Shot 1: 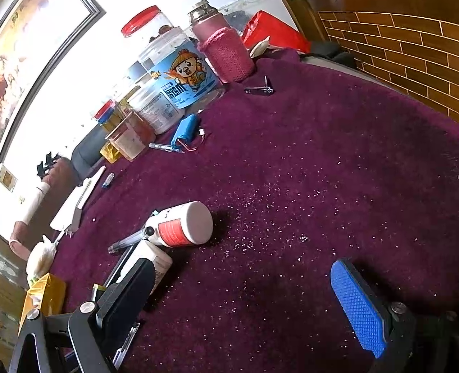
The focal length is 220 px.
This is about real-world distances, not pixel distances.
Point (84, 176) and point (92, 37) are 1.12m apart.
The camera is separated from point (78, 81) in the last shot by 1.33m.
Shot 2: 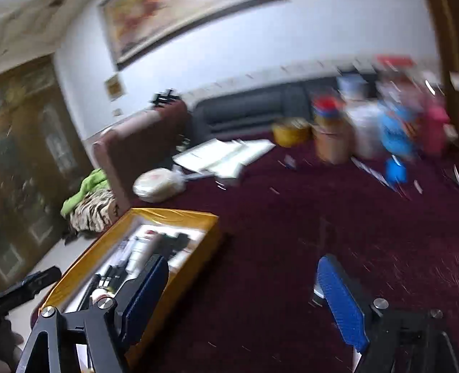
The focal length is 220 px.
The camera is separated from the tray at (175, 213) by 0.38m.
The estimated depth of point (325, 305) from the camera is 0.19m.
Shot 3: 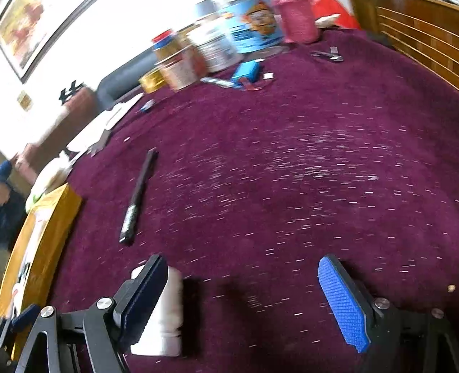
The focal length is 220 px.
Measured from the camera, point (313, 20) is 0.32m away.
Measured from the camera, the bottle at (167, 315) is 0.11m away.
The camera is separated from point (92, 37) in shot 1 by 1.15m.
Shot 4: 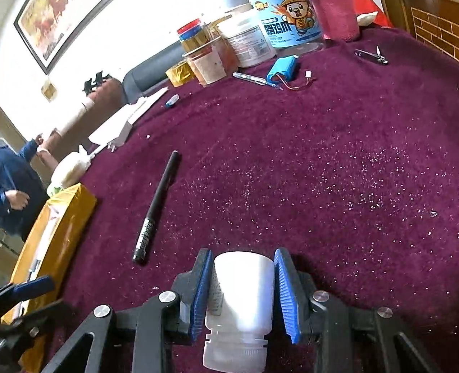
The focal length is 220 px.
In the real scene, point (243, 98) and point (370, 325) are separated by 0.30m, point to point.
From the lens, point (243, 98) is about 0.29m away.
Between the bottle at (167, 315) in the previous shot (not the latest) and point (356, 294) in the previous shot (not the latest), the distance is 0.11m.
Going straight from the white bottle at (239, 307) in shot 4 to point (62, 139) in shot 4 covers 1.63m.
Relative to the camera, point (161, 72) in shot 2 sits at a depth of 1.91m.
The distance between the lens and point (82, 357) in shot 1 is 0.04m.
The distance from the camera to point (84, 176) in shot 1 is 1.54m.
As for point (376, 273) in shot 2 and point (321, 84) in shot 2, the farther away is point (321, 84) in shot 2.
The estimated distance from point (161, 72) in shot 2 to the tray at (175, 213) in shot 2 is 2.02m.
